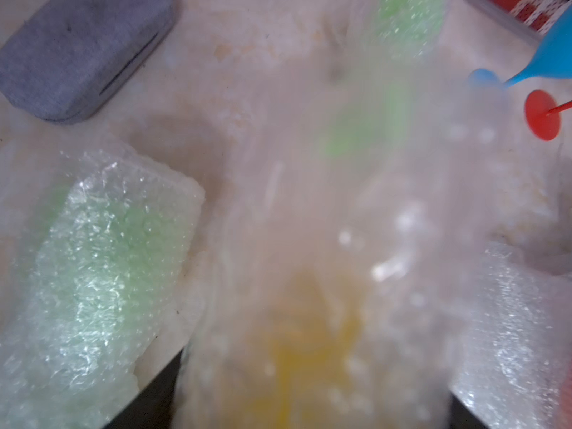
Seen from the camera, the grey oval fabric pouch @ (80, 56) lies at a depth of 0.197 metres.
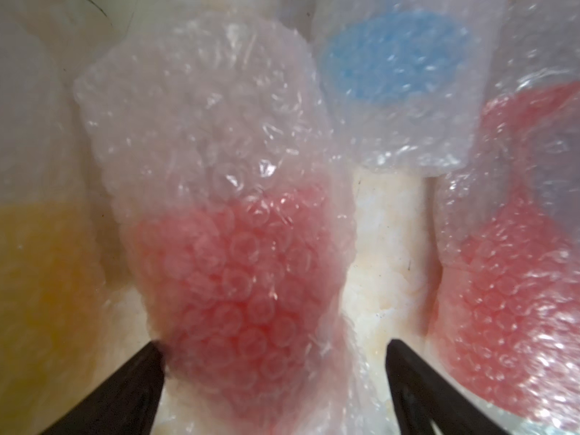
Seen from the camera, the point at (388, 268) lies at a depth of 0.191 metres.
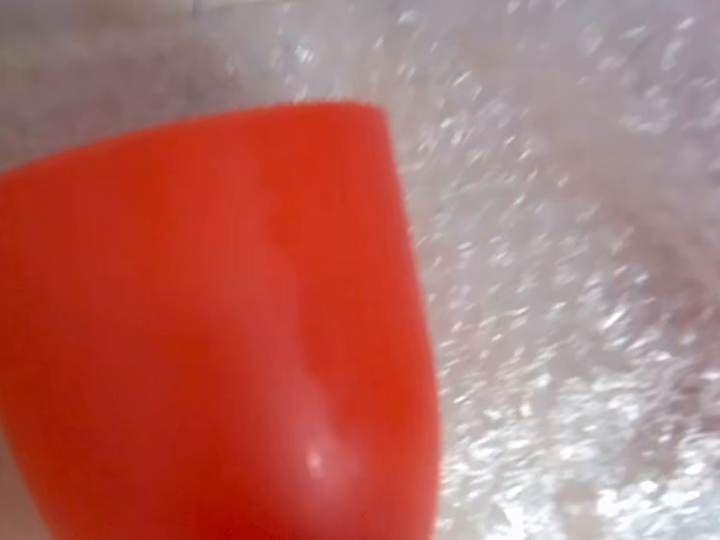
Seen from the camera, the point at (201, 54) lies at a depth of 0.164 metres.
